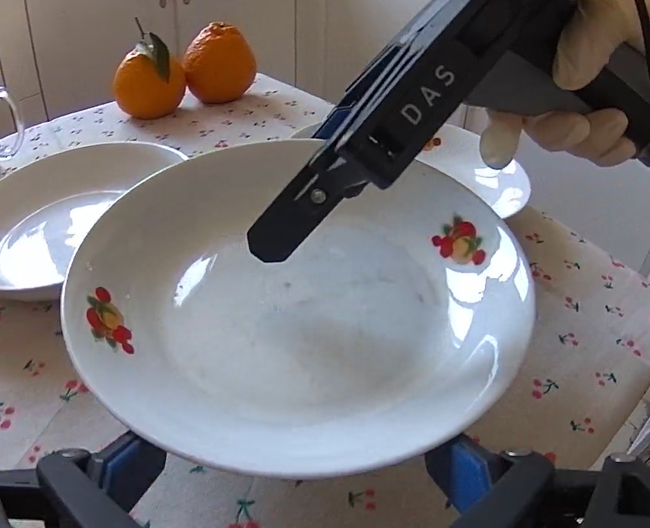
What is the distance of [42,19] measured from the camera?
889 millimetres

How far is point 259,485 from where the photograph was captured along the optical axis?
17.7cm

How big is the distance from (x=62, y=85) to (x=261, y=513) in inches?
46.31

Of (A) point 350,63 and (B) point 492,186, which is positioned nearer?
(B) point 492,186

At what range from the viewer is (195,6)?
3.684 ft

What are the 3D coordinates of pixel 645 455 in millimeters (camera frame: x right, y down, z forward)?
(551, 306, 645)

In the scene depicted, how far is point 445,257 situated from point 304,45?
4.383 ft

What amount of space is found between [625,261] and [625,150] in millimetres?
804

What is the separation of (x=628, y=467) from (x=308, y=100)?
505 millimetres

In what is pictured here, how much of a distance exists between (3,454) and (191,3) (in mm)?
1229

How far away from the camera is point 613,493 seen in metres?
0.072

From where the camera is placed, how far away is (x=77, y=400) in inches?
7.97

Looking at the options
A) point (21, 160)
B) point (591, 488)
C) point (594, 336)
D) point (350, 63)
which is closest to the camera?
point (591, 488)

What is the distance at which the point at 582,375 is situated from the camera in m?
0.227

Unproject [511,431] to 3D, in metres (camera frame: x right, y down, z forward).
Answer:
(0.086, 0.074, 0.200)

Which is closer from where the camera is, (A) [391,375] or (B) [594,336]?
(A) [391,375]

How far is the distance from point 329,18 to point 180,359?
1.279 meters

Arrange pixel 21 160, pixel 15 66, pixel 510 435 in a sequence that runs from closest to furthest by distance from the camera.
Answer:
pixel 510 435 → pixel 21 160 → pixel 15 66

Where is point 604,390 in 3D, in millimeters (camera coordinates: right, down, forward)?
(148, 62, 218)

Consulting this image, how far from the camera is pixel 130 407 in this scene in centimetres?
12.3

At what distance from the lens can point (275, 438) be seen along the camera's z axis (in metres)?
0.136

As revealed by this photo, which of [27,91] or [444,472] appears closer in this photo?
[444,472]

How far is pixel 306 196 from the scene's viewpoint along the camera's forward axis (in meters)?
0.156
